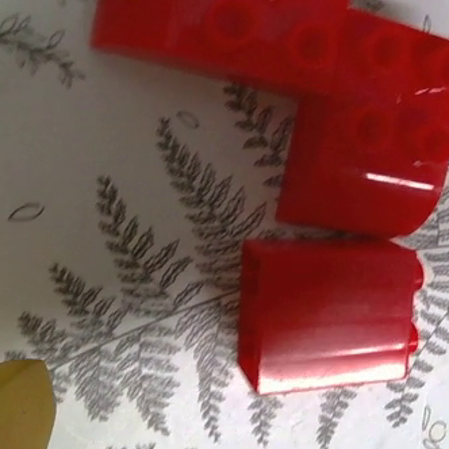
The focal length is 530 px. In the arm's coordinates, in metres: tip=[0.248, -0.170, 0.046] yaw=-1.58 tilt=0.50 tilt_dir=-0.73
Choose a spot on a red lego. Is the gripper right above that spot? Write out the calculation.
Red lego: pixel (327, 304)
Spot straight below the gripper: (252, 342)
Error right in the image ≈ 0.017 m
Error up in the image ≈ 0.006 m
Image right, in the arm's axes = (cos(yaw), sin(yaw)) = (cos(-1.58), sin(-1.58)) = (-0.009, -1.000)
Image up, in the arm's axes = (-sin(yaw), cos(yaw)) = (1.000, -0.009)
Move = error right · image right + error up · image up = 0.017 · (-0.009, -1.000) + 0.006 · (1.000, -0.009) = (0.006, -0.017) m
Goal = tip + move = (0.248, -0.170) + (0.006, -0.017) = (0.254, -0.187) m
Distance to move = √(0.006² + (-0.017)²) = 0.018 m
Lined up (within 0.02 m)? 0.018 < 0.02, so yes
